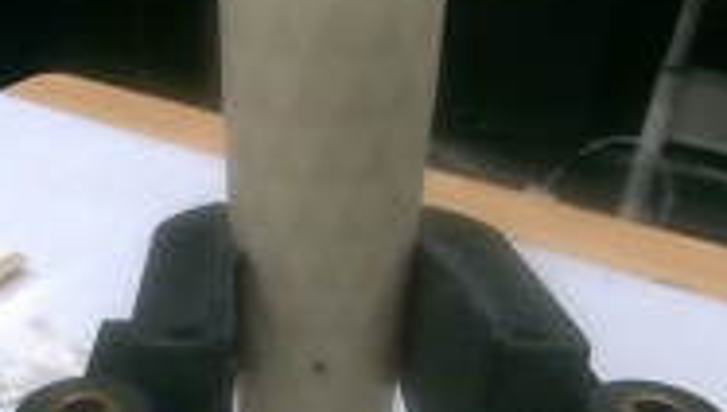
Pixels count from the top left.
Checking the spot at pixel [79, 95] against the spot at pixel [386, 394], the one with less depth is the spot at pixel [386, 394].
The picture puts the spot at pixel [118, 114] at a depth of 66.2 centimetres.
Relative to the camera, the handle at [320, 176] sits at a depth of 8.3 centimetres.
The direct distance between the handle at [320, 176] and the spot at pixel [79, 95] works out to 66.3 centimetres.
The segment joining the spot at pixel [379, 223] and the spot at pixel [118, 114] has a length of 61.2 centimetres.
